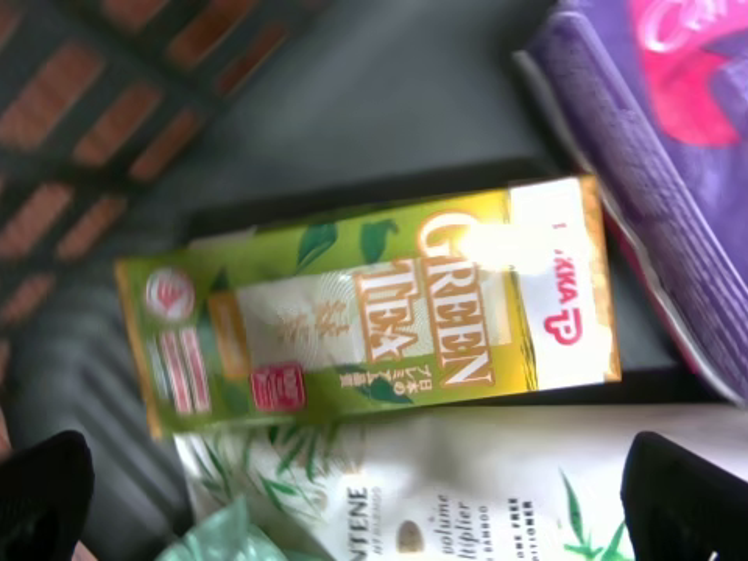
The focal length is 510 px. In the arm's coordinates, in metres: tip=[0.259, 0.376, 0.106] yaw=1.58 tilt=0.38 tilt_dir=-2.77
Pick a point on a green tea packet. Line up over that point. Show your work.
Green tea packet: at (427, 303)
Going straight down, the gripper lands at: (367, 391)
Offset right in the image ~ 0.016 m
Offset up in the image ~ 0.025 m
Image right, in the arm's axes = (cos(yaw), sin(yaw)) = (cos(1.58), sin(1.58)) = (-0.009, 1.000)
Image up, in the arm's axes = (-sin(yaw), cos(yaw)) = (-1.000, -0.009)
Move = offset right * image right + offset up * image up = 0.016 * (-0.009, 1.000) + 0.025 * (-1.000, -0.009) = (-0.025, 0.016) m
Target = tip + move = (0.259, 0.376) + (-0.025, 0.016) = (0.234, 0.392) m
Distance to move = sqrt((-0.025)**2 + 0.016**2) = 0.030 m
Lined up before moving (within 0.02 m)? 0.030 >= 0.02, so no
